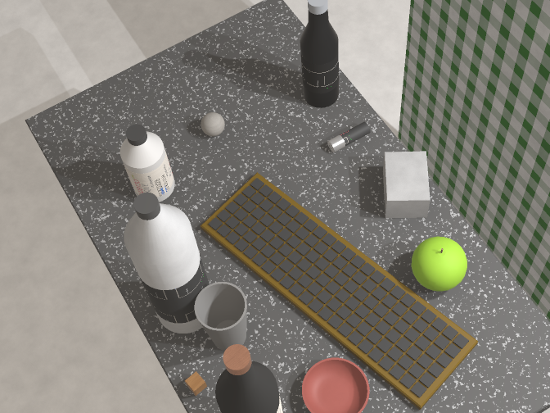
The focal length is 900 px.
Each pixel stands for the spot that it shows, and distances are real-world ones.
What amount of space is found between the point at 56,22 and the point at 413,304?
1742 mm

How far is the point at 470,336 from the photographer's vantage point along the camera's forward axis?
1280 millimetres

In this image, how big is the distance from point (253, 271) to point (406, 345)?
0.256 m

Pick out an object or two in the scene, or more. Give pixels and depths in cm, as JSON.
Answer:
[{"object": "battery", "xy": [349, 137], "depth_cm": 145.6}, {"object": "ball", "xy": [213, 124], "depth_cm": 146.7}, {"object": "keyboard", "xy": [340, 289], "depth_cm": 132.9}, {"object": "bottle", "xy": [319, 57], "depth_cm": 139.8}]

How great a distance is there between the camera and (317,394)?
1262 mm

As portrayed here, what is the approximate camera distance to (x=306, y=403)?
123.8cm

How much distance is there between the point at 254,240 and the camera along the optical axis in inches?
54.32

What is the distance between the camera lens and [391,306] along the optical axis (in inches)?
51.49

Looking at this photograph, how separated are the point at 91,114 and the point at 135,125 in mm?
235

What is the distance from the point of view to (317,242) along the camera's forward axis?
4.496ft

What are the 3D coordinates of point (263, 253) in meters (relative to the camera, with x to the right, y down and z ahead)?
(-0.018, 0.072, 1.365)

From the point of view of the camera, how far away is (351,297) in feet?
4.325

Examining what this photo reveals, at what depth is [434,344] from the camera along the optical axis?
4.192ft

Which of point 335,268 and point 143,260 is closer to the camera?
point 143,260

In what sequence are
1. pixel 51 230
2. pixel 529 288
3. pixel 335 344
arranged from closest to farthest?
1. pixel 335 344
2. pixel 529 288
3. pixel 51 230

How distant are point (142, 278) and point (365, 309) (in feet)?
1.098

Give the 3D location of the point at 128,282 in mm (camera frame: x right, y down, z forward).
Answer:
(-226, 116, 1374)

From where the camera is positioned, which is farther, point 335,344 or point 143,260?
point 335,344
